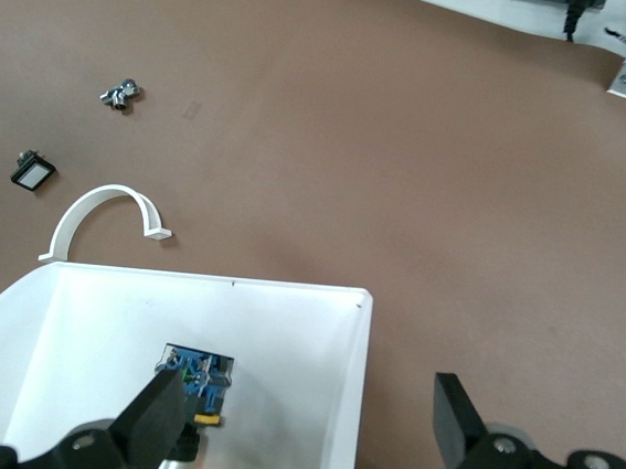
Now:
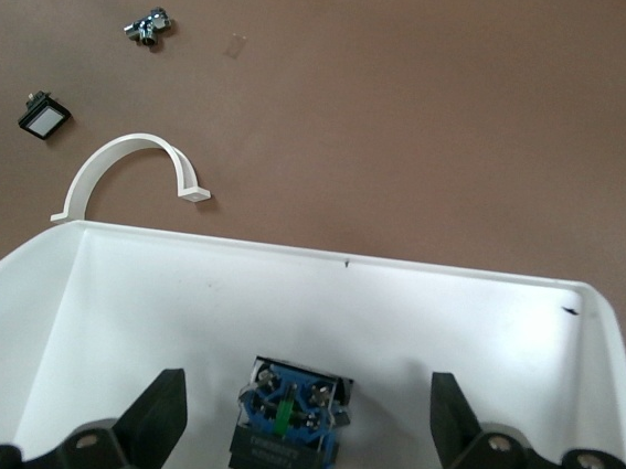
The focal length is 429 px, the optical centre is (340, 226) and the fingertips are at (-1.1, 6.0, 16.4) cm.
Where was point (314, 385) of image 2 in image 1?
[200, 358]
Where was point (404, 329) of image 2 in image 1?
[265, 324]
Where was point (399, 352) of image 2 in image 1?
[261, 340]
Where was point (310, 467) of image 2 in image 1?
[193, 406]
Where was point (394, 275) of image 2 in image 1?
[261, 290]
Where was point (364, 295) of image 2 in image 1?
[243, 303]
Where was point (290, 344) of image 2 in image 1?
[197, 338]
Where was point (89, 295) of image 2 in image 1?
[66, 319]
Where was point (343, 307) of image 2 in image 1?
[230, 312]
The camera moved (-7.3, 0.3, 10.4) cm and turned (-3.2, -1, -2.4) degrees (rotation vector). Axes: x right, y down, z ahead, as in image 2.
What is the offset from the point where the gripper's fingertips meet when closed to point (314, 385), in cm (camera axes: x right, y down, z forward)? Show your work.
Same point in image 1: (200, 358)
Lens distortion: small
Without the rotation = (200, 358) rotated by (3.2, 1, 2.4) degrees = (205, 326)
Disparity in x = 205 - 314 = -109 px
Pixels from centre = 205 - 340 = -135 px
Depth = (focal length * move right - pixels from centre * move ahead) / disparity = (429 * (-7.3) - (-135) * 10.4) / (-109) = (-3131.7 - (-1404)) / (-109) = -1727.7 / (-109) = 15.9 cm
Right of the camera = (x - centre x) * depth / focal length = (314 - 340) * 15.9 / 429 = -1.0 cm
Down from the camera = (y - centre y) * depth / focal length = (385 - 226) * 15.9 / 429 = 5.9 cm
Offset = (right, down, depth) - fingertips = (-1.0, 5.9, 15.9) - (-1.1, 6.0, 16.4) = (0.1, -0.1, -0.5) cm
If I closed now, would that point be between the fingertips? yes
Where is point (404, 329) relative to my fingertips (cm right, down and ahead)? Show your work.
Same point in image 1: (265, 324)
Lens distortion: small
Without the rotation = (265, 324) rotated by (3.2, 1, 2.4) degrees = (270, 296)
Disparity in x = 270 - 404 = -134 px
Pixels from centre = 270 - 340 = -70 px
Depth = (focal length * move right - pixels from centre * move ahead) / disparity = (429 * (-7.3) - (-70) * 10.4) / (-134) = (-3131.7 - (-728)) / (-134) = -2403.7 / (-134) = 17.9 cm
Right of the camera = (x - centre x) * depth / focal length = (404 - 340) * 17.9 / 429 = 2.7 cm
Down from the camera = (y - centre y) * depth / focal length = (329 - 226) * 17.9 / 429 = 4.3 cm
Offset = (right, down, depth) - fingertips = (2.7, 4.3, 17.9) - (-1.1, 6.0, 16.4) = (3.8, -1.7, 1.5) cm
If I closed now, would that point be between the fingertips? no
